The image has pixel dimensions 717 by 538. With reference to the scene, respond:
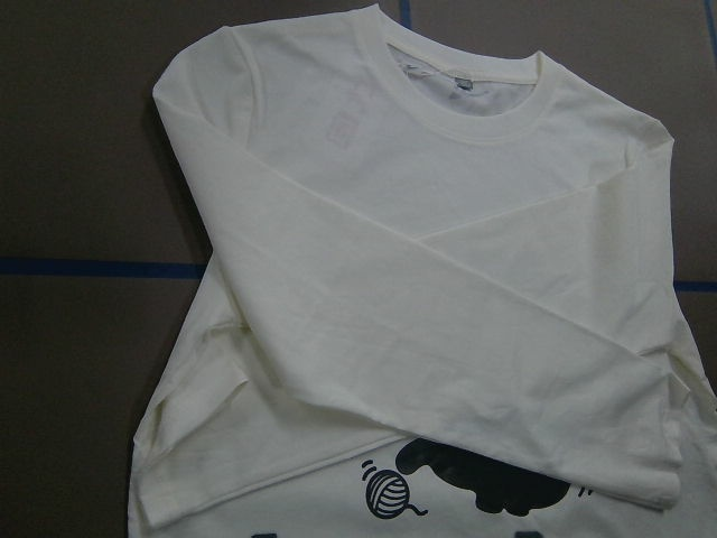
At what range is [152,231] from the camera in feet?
1.104

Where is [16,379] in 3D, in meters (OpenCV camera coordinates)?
(-0.194, 0.061, 0.294)

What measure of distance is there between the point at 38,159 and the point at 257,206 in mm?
136

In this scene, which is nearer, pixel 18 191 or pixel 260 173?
pixel 18 191

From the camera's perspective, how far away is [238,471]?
32.2 cm

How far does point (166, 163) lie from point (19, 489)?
0.211m

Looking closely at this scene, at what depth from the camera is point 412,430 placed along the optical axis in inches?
14.46

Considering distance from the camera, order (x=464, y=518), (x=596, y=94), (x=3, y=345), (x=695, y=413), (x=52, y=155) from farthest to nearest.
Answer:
(x=596, y=94)
(x=695, y=413)
(x=464, y=518)
(x=52, y=155)
(x=3, y=345)

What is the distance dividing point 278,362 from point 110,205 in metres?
0.147

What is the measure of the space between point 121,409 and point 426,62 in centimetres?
35.2

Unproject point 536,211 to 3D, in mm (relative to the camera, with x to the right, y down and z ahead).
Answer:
(152, -52, 447)

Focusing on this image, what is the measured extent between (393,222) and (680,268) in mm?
305

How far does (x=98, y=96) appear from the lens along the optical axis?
342mm

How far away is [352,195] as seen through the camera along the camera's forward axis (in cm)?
38.8

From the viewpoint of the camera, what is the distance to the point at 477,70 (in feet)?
1.508

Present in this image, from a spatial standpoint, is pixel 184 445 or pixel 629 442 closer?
pixel 184 445

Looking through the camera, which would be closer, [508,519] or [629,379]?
[508,519]

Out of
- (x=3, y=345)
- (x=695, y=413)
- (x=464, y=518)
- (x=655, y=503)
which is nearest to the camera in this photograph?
(x=3, y=345)

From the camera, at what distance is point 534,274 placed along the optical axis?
0.432m

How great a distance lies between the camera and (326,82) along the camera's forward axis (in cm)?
40.3

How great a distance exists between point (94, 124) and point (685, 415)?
0.525m

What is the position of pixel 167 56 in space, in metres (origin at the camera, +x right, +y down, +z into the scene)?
(-0.134, -0.151, 0.364)

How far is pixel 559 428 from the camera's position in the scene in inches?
16.09
